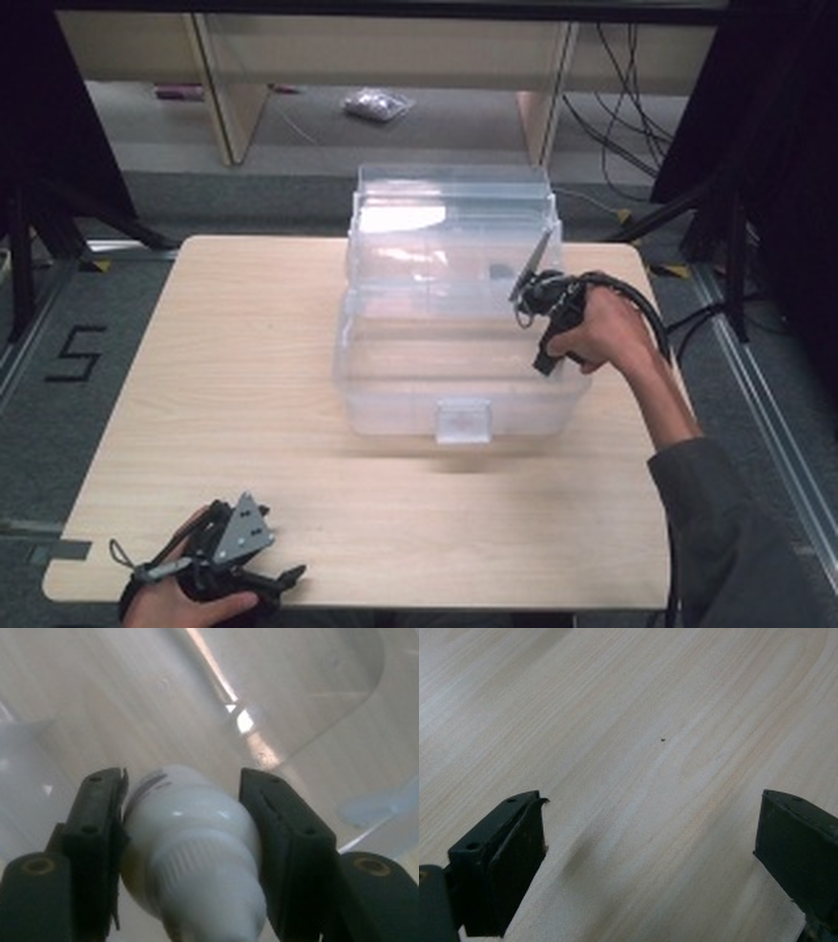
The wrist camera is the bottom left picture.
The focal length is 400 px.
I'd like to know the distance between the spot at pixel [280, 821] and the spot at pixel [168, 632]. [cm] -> 14.7 cm
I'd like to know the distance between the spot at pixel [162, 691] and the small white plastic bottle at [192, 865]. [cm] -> 14.9 cm
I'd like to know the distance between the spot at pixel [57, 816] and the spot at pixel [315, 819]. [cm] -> 16.0 cm
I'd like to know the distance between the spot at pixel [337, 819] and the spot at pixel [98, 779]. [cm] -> 17.5 cm
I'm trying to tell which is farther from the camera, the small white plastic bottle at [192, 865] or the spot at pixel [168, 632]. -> the spot at pixel [168, 632]
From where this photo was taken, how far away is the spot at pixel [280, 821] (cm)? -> 8.5 cm
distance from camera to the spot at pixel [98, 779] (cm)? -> 10.8 cm
